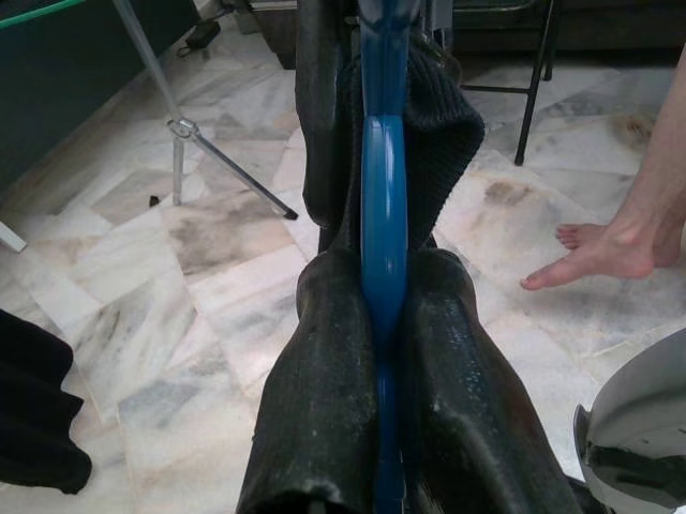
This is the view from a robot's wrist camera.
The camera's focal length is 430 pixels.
Q1. How much more remote from the camera is point (106, 236) than point (219, 157)? Reply in plain English.
A1. The front-to-back separation from point (219, 157) back to point (106, 236) is 215 millimetres.

Q2. Do you think point (95, 344) or point (116, 222) is closer to the camera? Reply in plain English.
A2. Between point (95, 344) and point (116, 222), the one closer to the camera is point (95, 344).

Q3. Order point (91, 448) and point (600, 244) by distance to the camera: which is closest? Reply in plain English.
A3. Of point (91, 448) and point (600, 244), the one in front from the camera's view is point (600, 244).

Q4. What's the 3D distance point (219, 157) to point (189, 490)? Reply in plain English.
A4. From point (219, 157) to point (189, 490) it is 759 millimetres.

